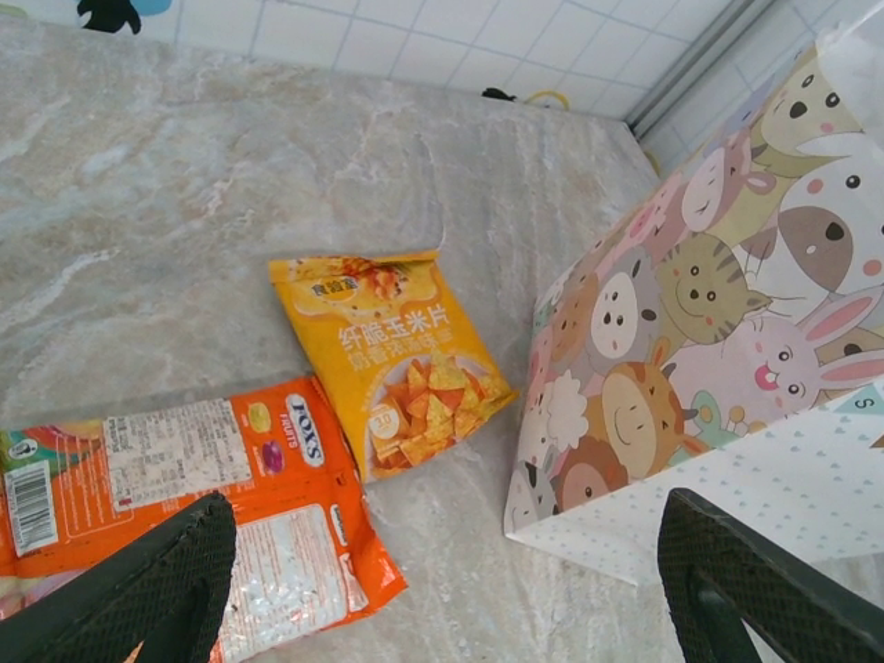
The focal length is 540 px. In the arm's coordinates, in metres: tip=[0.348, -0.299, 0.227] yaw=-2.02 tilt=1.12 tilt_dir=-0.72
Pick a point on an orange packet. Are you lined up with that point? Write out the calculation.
Orange packet: at (90, 484)
Where the gripper would land if it went straight down: (245, 616)
Error right in the picture ≈ -0.076 m
Error up in the picture ≈ 0.049 m
Picture right, in the arm's axes = (cos(yaw), sin(yaw)) = (cos(-2.02), sin(-2.02)) = (-0.434, -0.901)
Picture up, in the arm's axes = (-sin(yaw), cos(yaw)) = (0.901, -0.434)
Move = error right × picture right + error up × picture up = -0.076 × (-0.434, -0.901) + 0.049 × (0.901, -0.434) = (0.077, 0.047) m
Target = tip + move = (0.348, -0.299) + (0.077, 0.047) = (0.425, -0.252) m
Distance to move = √(0.077² + 0.047²) = 0.090 m
Lined up (within 0.02 m)? 0.090 ≥ 0.02, so no
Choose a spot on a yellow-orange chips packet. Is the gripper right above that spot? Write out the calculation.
Yellow-orange chips packet: at (412, 380)
Where the gripper would land if it went straight down: (245, 616)
Error right in the picture ≈ 0.078 m
Error up in the picture ≈ 0.137 m
Picture right, in the arm's axes = (cos(yaw), sin(yaw)) = (cos(-2.02), sin(-2.02)) = (-0.434, -0.901)
Picture up, in the arm's axes = (-sin(yaw), cos(yaw)) = (0.901, -0.434)
Move = error right × picture right + error up × picture up = 0.078 × (-0.434, -0.901) + 0.137 × (0.901, -0.434) = (0.090, -0.130) m
Target = tip + move = (0.348, -0.299) + (0.090, -0.130) = (0.438, -0.429) m
Distance to move = √(0.090² + (-0.130)²) = 0.158 m
Lined up (within 0.02 m)? 0.158 ≥ 0.02, so no
